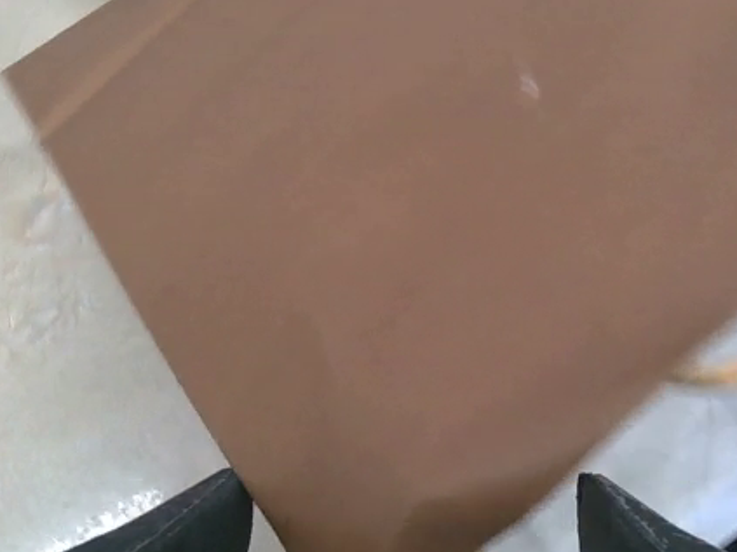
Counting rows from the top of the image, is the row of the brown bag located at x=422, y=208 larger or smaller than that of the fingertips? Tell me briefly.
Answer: The row number is smaller for the brown bag located at x=422, y=208.
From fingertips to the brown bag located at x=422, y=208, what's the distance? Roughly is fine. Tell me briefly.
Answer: It's 61 mm.
